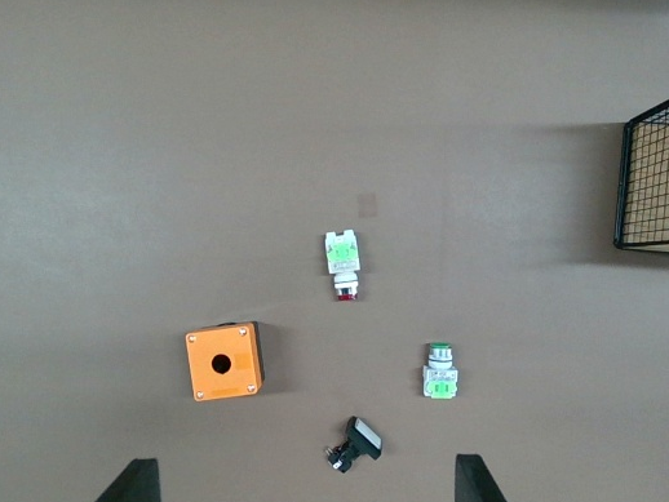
- How far am I from the red button at [342, 260], measured at the fingertips?
- 17.3 in
